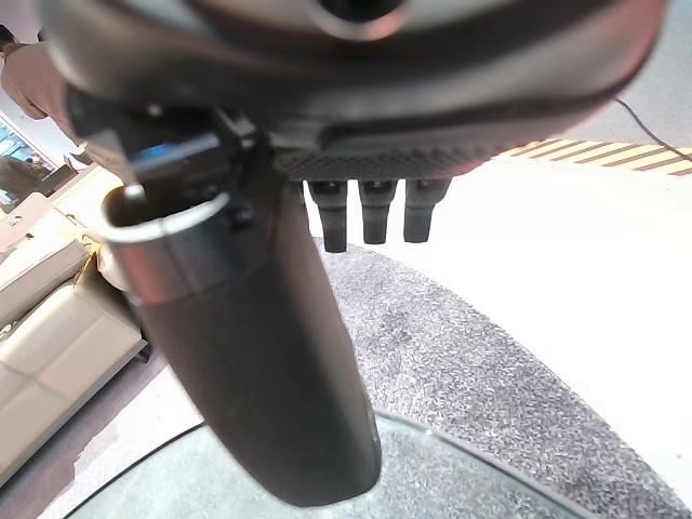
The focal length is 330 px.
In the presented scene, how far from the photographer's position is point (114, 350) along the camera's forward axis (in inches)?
45.91

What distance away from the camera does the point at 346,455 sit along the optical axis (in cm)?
6.1

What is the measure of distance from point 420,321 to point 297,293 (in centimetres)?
57.8

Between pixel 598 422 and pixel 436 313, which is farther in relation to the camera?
pixel 436 313

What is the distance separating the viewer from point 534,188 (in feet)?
2.209

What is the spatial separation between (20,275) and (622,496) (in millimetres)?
1581

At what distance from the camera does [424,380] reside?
1.699 feet

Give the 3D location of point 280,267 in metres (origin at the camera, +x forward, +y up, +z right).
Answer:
(0.052, 0.001, -0.010)

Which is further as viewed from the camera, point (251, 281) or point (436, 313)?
point (436, 313)

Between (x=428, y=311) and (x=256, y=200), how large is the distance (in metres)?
0.589

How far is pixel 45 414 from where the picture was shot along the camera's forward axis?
3.458ft

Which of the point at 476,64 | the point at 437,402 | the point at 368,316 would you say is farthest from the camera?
the point at 368,316

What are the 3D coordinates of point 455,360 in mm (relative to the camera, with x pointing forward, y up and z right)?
(509, -138, 172)

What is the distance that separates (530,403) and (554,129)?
1.480ft

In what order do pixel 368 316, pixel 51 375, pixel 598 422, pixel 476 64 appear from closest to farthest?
pixel 476 64 → pixel 598 422 → pixel 368 316 → pixel 51 375

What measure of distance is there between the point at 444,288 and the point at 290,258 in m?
0.605

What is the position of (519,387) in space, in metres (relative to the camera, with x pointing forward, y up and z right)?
(0.435, -0.153, 0.231)

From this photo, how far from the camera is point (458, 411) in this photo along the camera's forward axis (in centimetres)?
46.0

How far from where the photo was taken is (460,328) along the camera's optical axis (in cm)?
54.3

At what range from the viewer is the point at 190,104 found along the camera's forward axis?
0.050m

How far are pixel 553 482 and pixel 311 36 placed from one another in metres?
0.475

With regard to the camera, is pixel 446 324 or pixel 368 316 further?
pixel 368 316

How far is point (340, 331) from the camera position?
0.067 m
